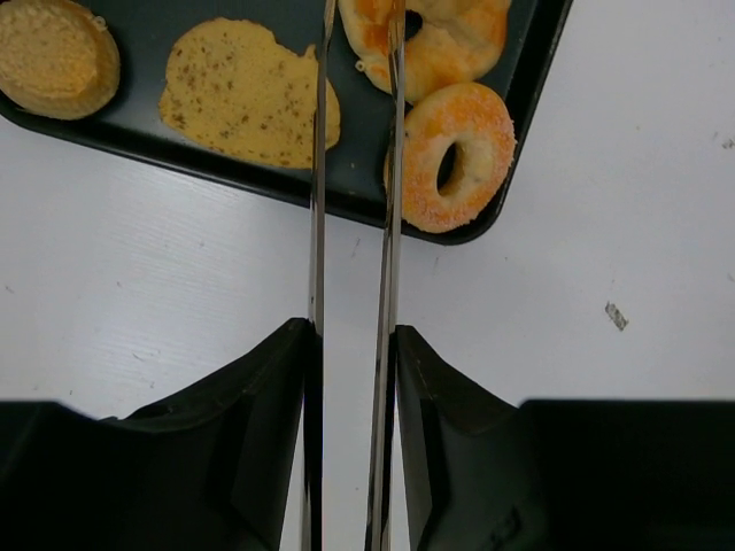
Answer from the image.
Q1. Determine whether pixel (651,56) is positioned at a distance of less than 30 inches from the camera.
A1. yes

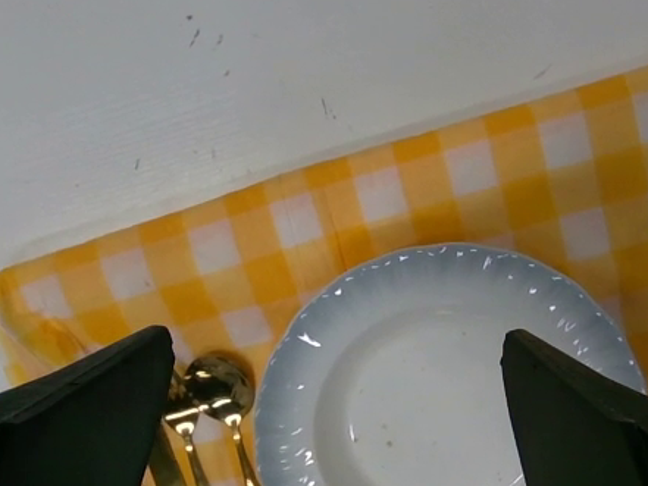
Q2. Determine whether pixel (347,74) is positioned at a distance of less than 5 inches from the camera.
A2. no

